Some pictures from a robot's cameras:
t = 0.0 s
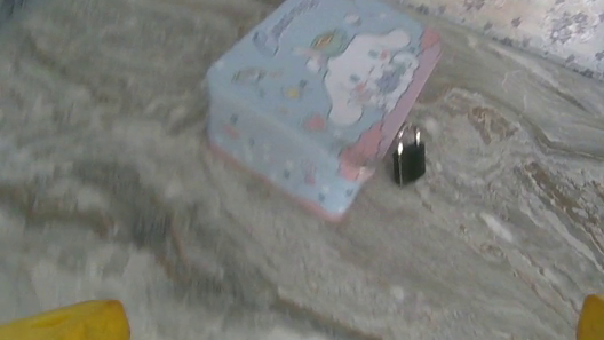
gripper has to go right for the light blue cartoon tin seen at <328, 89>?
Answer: no
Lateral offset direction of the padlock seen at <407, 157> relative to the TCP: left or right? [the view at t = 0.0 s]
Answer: right
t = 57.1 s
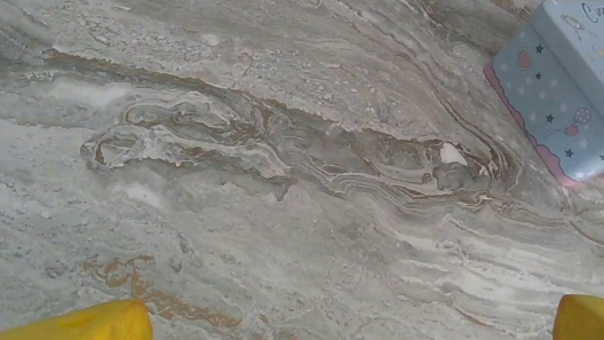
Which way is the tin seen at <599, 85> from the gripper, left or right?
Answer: right
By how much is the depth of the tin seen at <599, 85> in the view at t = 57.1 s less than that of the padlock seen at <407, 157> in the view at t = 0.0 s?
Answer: 6 centimetres
